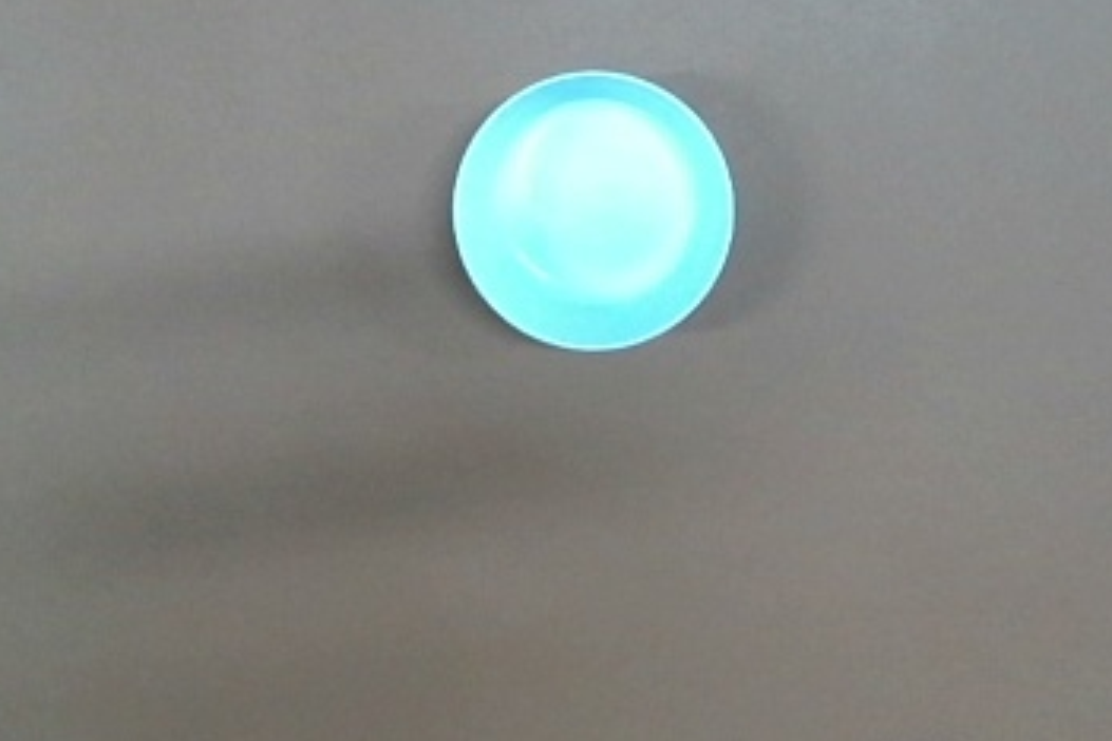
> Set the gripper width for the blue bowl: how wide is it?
0.124 metres
